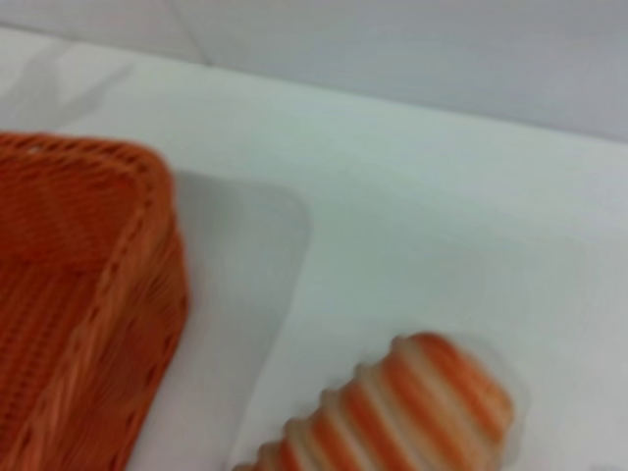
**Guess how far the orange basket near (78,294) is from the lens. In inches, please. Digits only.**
13.3

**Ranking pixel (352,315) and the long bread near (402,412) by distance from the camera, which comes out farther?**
pixel (352,315)

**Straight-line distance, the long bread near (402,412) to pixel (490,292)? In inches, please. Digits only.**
3.2

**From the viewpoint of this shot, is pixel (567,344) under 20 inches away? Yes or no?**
yes

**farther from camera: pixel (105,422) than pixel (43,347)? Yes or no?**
no

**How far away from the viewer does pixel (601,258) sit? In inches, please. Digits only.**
10.4

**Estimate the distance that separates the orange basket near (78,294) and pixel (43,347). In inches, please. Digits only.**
1.3

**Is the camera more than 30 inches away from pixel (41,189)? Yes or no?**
no

